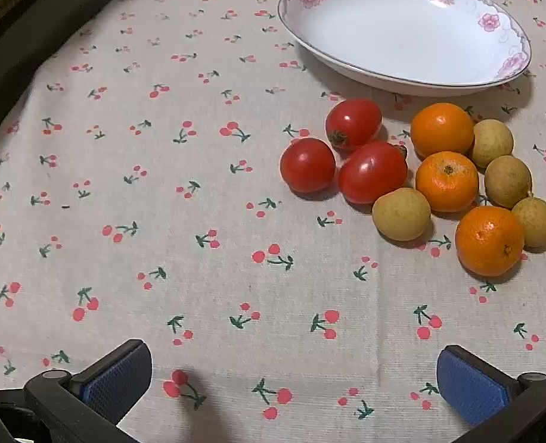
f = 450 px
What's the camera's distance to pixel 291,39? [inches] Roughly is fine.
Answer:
13 inches
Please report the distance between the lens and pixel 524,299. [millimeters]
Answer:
193 millimeters
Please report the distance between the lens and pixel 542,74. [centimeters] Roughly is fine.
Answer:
30 centimeters
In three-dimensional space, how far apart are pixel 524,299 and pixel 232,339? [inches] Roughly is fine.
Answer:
6 inches
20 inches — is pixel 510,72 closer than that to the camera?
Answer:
yes
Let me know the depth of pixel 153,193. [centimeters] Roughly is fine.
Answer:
24 centimeters
